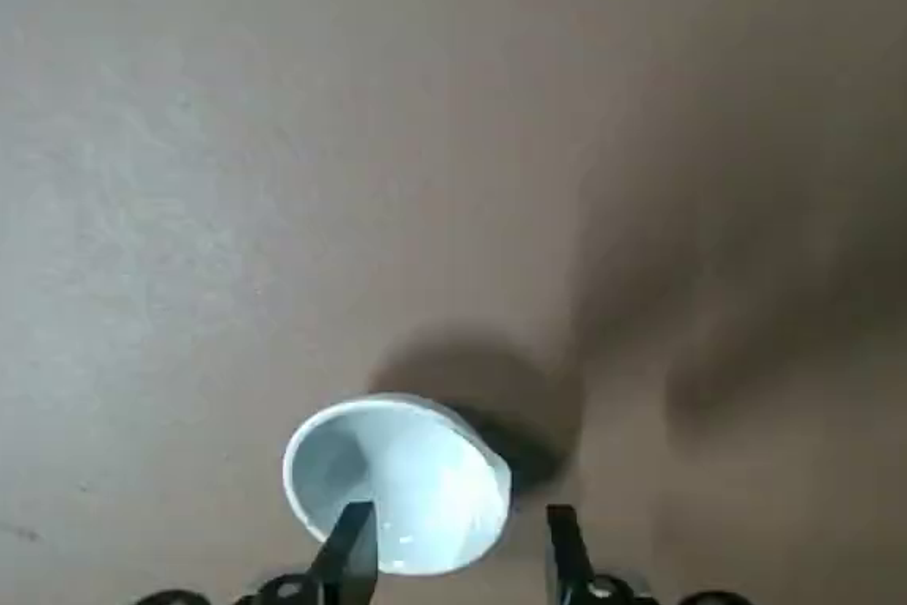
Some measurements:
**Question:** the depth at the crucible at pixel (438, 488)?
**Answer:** 0.183 m.

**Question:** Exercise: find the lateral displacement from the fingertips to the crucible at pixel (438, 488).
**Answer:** Left: 0.009 m.

